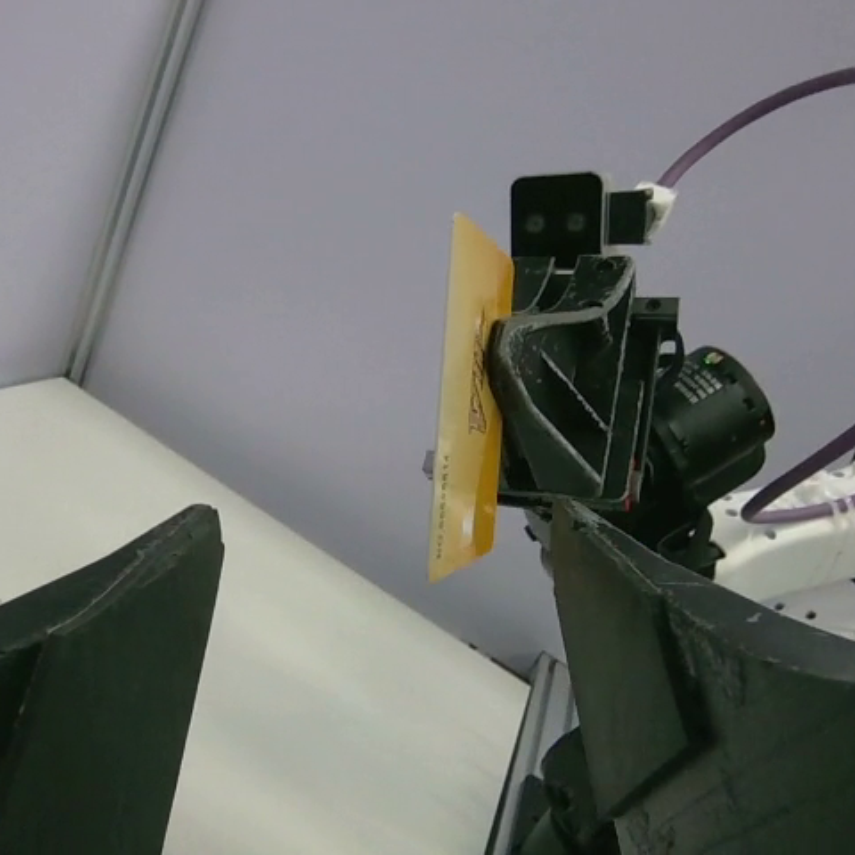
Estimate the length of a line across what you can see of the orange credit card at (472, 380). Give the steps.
Physical span ≈ 8.8 cm
Edge pixels: (459, 569), (483, 233)
Span in pixels = √((483 − 459)² + (569 − 233)²) = 337 px
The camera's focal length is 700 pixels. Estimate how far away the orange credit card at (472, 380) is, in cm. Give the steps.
Depth = focal length × physical span ÷ span in pixels = 700 × 8.8 ÷ 337 = 18.3 cm
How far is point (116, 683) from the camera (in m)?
0.092
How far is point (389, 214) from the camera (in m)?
0.793
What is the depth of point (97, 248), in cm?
89.5
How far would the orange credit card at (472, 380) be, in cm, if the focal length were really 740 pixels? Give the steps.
Depth = focal length × physical span ÷ span in pixels = 740 × 8.8 ÷ 337 = 19.3 cm
